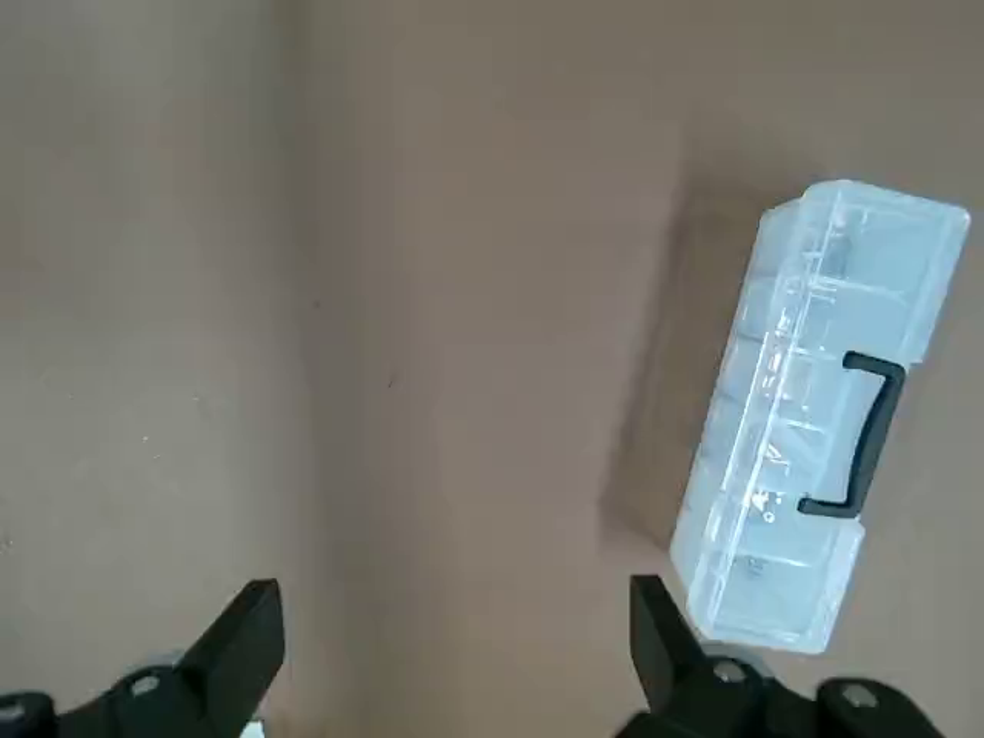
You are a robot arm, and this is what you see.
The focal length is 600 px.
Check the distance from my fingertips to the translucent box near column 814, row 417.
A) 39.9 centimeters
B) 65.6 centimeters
A)
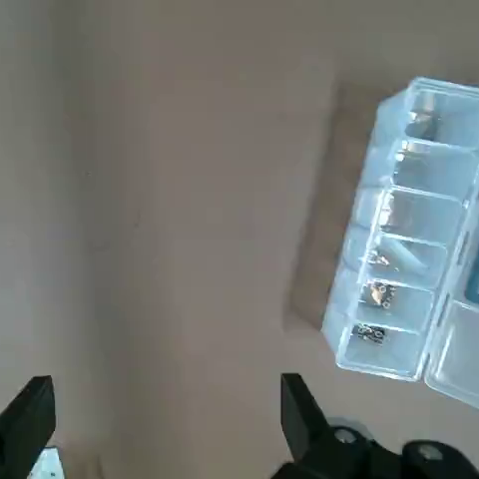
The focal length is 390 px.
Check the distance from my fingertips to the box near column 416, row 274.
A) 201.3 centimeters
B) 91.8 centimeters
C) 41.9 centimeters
C)
